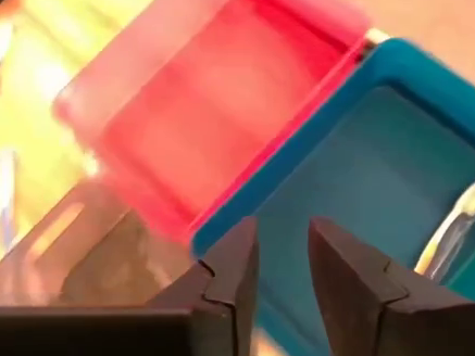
[request] how much do we shift the wrist sideways to center the fingers on the blue tray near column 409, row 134
Give it in millimeters.
[reply] right 135 mm
[request] What's the range from the camera to the blue tray? Give it in millimeters.
[reply] 339 mm
